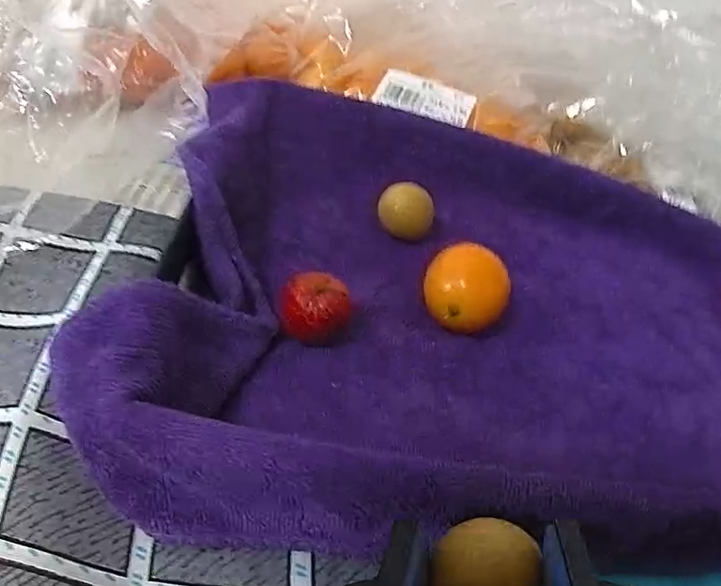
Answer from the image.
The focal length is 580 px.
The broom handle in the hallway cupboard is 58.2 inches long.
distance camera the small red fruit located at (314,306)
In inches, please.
7.2 in
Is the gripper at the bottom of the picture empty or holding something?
Holding something round
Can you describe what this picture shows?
A purple towel lines a tray-like area holding a red fruit, an orange and a small brownish-yellow round fruit, with a gripper holding another round item at the bottom and plastic-bagged fruit behind.
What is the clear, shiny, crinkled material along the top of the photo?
It is clear plastic wrapping or bags.
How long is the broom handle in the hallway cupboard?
The broom handle is 58.2 inches long.
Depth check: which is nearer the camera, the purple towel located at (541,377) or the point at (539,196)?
the purple towel located at (541,377)
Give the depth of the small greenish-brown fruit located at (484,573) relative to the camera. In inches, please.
4.1 in
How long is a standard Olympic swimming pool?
50 metres
